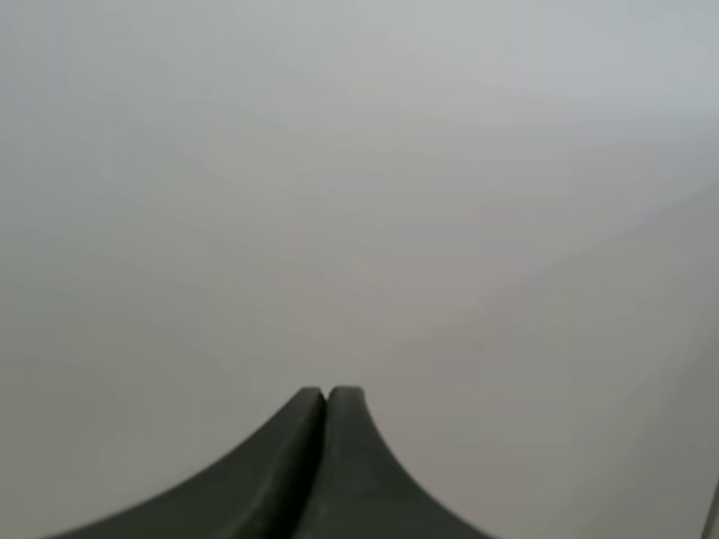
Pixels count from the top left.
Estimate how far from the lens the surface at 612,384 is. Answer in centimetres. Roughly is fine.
46 cm

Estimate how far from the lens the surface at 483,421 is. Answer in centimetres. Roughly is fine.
45 cm

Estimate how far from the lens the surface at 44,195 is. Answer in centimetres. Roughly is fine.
39 cm

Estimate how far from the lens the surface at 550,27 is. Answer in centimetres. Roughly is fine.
40 cm

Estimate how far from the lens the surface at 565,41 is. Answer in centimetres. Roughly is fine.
40 cm

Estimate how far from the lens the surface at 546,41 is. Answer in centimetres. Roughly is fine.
40 cm

